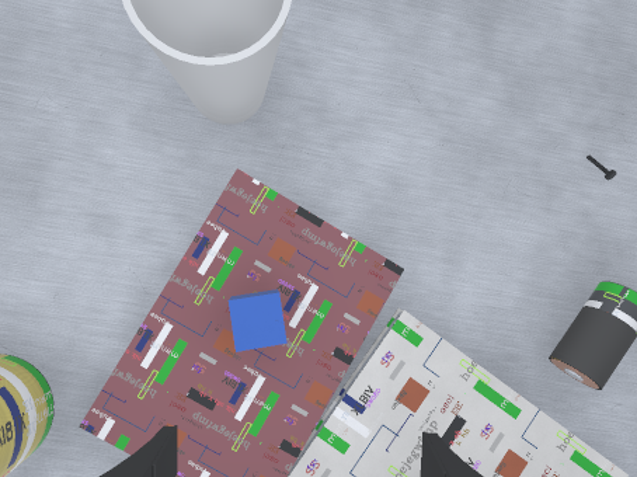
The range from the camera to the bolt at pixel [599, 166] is 315mm.
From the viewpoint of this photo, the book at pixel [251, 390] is 268mm away.
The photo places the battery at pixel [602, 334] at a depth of 282mm.
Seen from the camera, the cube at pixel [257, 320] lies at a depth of 243mm.
